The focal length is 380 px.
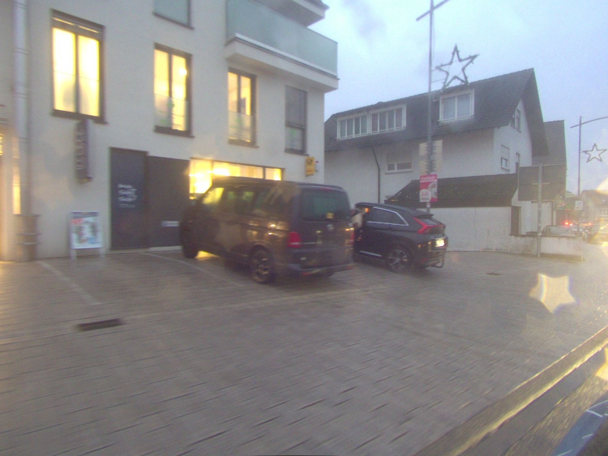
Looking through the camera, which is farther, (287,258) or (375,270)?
(375,270)

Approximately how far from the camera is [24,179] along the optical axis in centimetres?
822

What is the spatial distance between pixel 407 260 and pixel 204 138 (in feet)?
23.2

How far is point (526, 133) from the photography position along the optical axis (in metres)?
26.2

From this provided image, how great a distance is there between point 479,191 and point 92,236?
1729cm

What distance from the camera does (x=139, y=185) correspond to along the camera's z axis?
34.8 ft

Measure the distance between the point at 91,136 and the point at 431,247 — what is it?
8.58 meters

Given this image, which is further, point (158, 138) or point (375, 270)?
point (158, 138)

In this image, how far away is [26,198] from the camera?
8.51m

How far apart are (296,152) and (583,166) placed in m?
22.3

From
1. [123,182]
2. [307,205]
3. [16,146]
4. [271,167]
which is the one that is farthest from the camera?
[271,167]

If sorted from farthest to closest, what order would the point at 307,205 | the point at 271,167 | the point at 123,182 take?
the point at 271,167 → the point at 123,182 → the point at 307,205

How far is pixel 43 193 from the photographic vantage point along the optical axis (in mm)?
8869

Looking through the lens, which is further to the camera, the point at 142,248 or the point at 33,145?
the point at 142,248

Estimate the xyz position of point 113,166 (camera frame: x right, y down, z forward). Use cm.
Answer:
(-519, -160, 1010)

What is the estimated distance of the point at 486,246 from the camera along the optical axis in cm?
1854

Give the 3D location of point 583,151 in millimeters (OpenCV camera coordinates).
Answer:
(18852, -4973, 25820)

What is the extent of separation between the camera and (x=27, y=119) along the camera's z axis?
850cm

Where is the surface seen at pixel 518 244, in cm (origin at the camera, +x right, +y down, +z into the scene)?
(990, 73, 1769)

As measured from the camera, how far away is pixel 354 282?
8023mm

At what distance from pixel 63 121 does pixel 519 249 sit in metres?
18.4

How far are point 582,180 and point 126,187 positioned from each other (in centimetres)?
2842

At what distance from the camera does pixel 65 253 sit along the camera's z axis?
921cm
